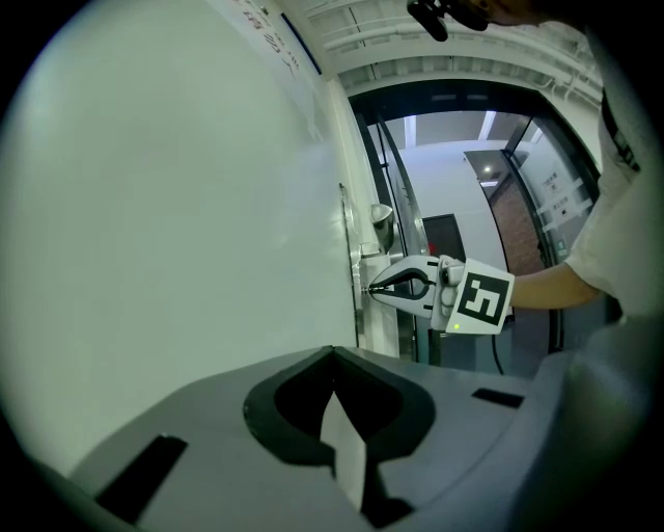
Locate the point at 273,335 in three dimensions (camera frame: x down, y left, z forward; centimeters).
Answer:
(4.1, 3.4, 8.6)

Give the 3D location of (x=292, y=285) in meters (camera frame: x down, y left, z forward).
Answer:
(0.014, 0.028, 0.110)

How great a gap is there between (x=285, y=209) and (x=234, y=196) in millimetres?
47

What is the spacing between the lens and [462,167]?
275.5cm

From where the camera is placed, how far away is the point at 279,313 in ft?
0.309

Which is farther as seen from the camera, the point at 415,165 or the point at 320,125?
the point at 415,165

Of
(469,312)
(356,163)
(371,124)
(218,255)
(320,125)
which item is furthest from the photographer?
(371,124)

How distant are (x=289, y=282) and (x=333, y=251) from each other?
9.5 cm

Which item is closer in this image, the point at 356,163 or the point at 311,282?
the point at 311,282

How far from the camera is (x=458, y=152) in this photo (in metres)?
2.818

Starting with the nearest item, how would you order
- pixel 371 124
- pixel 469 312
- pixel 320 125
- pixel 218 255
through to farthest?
pixel 218 255
pixel 469 312
pixel 320 125
pixel 371 124

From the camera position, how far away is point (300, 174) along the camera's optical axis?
14.4 centimetres

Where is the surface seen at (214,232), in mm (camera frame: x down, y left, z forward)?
(-15, 52, 60)

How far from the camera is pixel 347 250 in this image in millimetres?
245

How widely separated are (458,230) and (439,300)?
11.714 ft

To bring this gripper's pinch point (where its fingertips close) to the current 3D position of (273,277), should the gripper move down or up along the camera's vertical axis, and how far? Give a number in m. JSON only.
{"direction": "up", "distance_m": 0.046}

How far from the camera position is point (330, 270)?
0.176 meters

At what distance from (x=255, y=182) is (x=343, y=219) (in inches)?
7.38

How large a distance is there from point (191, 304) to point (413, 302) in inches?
9.91

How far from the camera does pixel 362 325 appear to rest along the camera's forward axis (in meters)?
0.238

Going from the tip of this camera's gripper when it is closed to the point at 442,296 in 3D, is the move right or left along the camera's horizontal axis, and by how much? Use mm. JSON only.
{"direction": "right", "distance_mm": 150}

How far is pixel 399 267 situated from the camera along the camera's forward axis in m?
0.239

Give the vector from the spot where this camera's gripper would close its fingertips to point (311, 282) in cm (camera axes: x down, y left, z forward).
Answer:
(-3.9, 2.5, 2.6)

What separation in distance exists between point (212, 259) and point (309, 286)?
8.4 centimetres

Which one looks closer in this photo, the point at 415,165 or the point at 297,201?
the point at 297,201

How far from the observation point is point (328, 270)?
0.561ft

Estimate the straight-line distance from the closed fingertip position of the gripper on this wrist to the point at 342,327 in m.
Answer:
0.079
